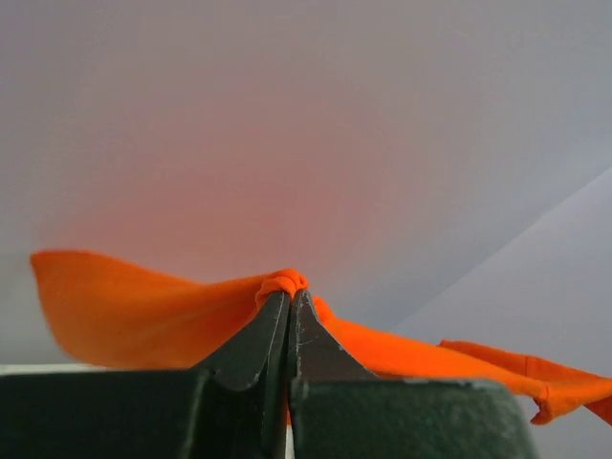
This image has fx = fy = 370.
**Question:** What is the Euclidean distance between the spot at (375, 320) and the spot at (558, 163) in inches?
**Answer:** 20.7 inches

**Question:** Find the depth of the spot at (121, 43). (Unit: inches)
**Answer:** 10.5 inches

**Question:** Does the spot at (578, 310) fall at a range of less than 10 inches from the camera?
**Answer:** nope

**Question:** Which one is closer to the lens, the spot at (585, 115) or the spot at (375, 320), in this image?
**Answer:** the spot at (585, 115)

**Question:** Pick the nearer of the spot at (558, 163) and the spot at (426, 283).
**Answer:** the spot at (558, 163)

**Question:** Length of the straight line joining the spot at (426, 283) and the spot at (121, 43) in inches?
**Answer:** 30.3 inches

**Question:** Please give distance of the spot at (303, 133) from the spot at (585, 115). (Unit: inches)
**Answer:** 18.3 inches

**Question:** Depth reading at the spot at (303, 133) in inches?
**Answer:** 15.3 inches

